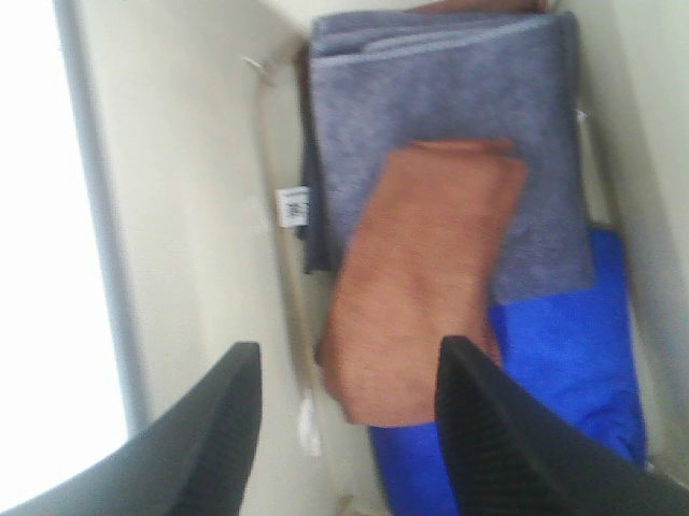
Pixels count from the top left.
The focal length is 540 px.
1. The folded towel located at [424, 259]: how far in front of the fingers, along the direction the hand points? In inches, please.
7.5 in
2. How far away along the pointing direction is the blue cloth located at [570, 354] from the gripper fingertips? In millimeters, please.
192 mm
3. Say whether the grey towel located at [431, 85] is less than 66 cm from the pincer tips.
yes
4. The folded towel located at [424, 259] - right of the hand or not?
yes
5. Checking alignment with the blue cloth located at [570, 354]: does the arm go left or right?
right
